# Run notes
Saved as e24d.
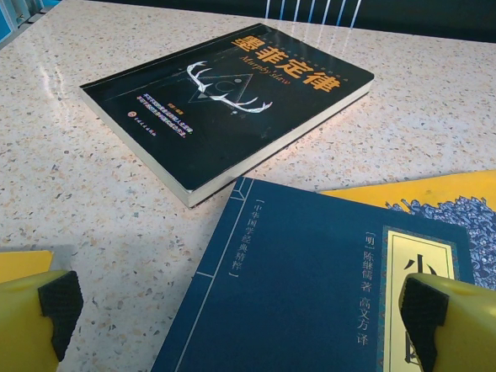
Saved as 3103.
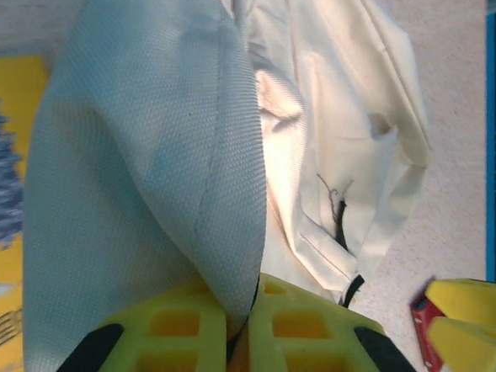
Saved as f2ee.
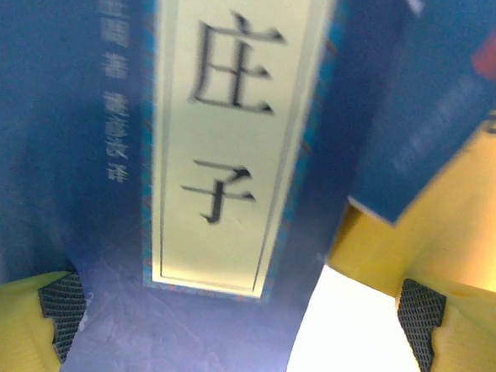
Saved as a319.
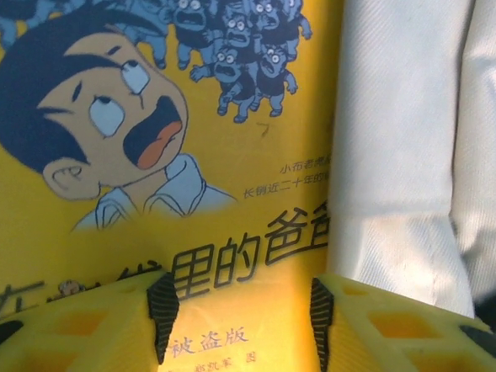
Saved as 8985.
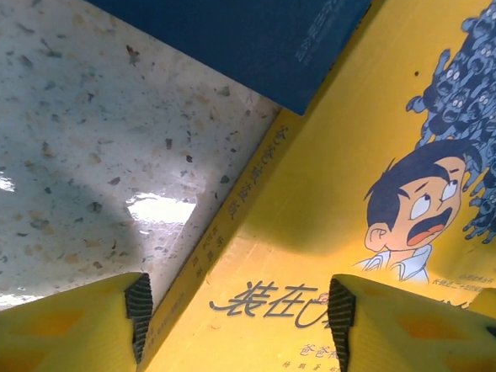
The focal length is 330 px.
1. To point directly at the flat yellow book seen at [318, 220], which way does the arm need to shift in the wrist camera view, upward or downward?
up
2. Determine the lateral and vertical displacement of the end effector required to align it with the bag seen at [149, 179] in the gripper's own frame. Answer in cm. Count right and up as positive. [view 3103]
(-2, +4)
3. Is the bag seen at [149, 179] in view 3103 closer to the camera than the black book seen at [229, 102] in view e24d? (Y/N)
Y
